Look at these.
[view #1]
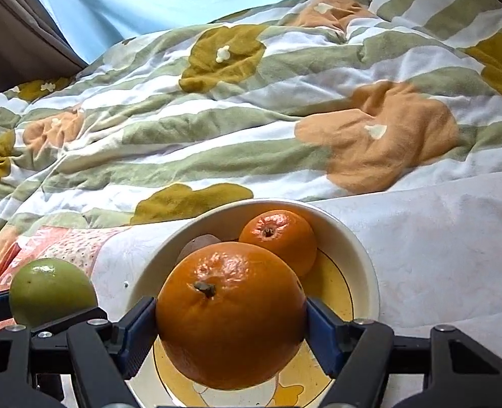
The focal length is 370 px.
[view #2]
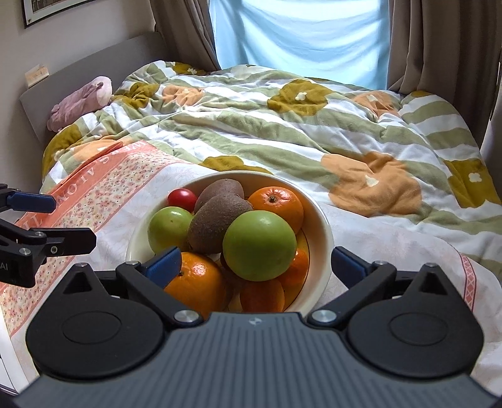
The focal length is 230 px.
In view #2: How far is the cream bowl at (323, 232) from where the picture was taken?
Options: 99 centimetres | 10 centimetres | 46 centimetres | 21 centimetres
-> 21 centimetres
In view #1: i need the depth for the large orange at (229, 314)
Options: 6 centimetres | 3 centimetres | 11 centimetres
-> 11 centimetres
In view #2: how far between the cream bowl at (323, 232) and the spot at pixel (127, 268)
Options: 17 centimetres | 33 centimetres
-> 17 centimetres
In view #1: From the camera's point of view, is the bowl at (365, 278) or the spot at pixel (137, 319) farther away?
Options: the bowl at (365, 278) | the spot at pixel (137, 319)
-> the bowl at (365, 278)
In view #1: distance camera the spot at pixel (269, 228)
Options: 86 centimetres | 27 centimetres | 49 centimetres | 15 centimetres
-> 27 centimetres
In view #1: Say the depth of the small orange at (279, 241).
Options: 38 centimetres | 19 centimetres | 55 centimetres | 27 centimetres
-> 27 centimetres
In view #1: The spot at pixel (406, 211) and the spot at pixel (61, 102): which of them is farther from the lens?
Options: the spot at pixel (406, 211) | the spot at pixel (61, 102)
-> the spot at pixel (61, 102)
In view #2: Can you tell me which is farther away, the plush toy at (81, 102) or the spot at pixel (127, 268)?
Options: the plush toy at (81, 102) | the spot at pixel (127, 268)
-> the plush toy at (81, 102)
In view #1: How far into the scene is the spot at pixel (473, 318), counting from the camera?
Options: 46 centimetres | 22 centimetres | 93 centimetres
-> 22 centimetres
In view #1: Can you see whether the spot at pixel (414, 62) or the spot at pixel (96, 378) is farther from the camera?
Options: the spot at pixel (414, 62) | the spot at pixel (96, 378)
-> the spot at pixel (414, 62)
